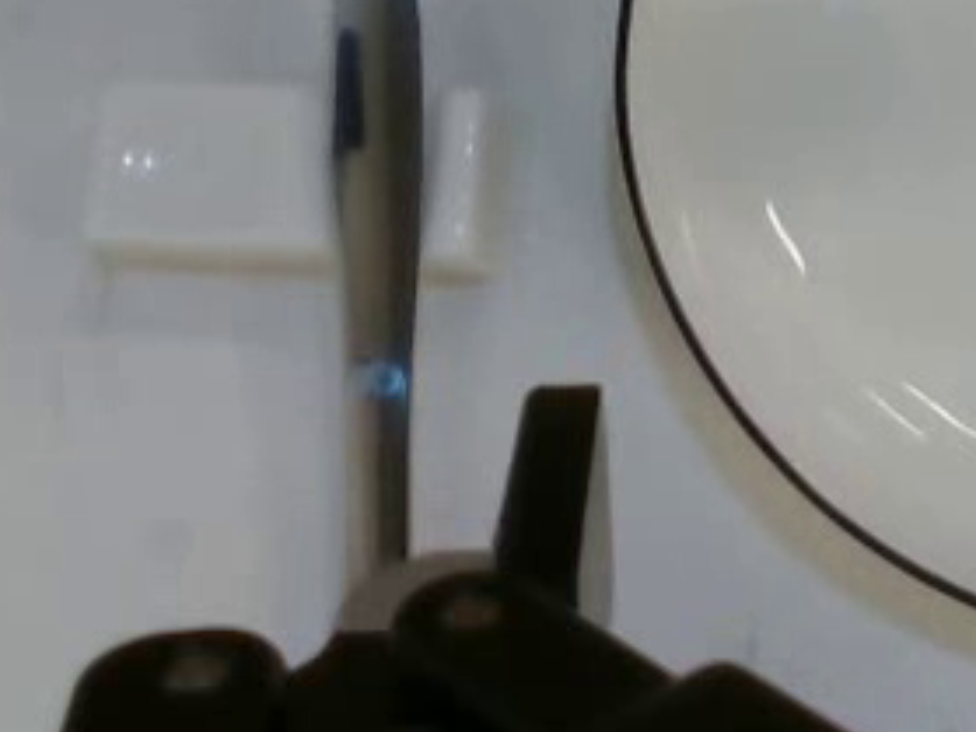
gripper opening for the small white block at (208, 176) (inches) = 1.7
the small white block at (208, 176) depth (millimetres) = 370
